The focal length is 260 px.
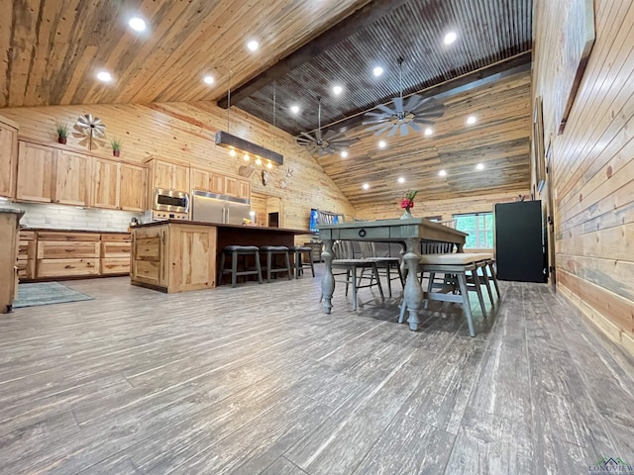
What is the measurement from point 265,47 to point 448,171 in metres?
6.39

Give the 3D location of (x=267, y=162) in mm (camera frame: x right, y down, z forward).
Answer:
(-980, -1495, 5242)

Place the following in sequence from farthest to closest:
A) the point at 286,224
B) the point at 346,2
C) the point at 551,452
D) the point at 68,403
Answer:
1. the point at 286,224
2. the point at 346,2
3. the point at 68,403
4. the point at 551,452

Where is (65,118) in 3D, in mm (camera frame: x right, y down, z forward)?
(-4409, -2096, 4605)

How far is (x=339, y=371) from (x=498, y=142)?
8195 mm

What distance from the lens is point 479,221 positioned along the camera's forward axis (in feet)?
29.0

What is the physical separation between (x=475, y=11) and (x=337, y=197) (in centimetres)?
697

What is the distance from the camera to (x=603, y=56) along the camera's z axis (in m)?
1.42

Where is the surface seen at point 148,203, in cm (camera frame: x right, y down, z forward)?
(-342, -69, 531)

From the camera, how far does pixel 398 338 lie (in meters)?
1.61

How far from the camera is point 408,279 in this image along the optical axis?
180 centimetres

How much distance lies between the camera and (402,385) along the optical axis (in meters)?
1.06

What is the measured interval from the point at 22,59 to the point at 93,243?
2.72 metres

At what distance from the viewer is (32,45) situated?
2969 millimetres

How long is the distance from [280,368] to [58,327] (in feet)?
5.60

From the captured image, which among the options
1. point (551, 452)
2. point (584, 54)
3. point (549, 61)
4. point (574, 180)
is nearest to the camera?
point (551, 452)

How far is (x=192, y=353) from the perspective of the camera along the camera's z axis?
138cm

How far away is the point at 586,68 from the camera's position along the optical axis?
1.69 m

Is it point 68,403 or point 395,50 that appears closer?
point 68,403

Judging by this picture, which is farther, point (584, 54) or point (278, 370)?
point (584, 54)

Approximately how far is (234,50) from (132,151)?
2.89 metres

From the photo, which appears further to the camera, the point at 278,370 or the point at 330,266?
the point at 330,266

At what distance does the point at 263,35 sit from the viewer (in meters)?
4.18
